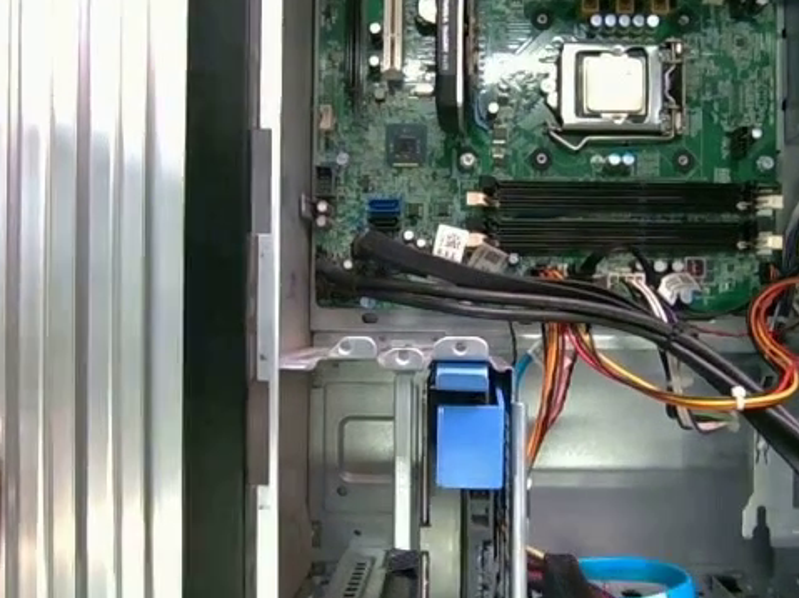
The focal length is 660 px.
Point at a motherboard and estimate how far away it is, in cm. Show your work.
Pixel: (547, 84)
Endpoints: (316, 103), (778, 112)
Size in the image = sqrt((778 - 316)^2 + (112 - 103)^2) = 462 px
Actual size: about 24.8 cm
Distance from the camera = focal length * actual size / size in the image = 660 * 24.8 / 462 = 35.4 cm
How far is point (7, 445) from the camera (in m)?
0.373
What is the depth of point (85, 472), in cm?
37.3
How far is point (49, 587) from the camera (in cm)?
37.3
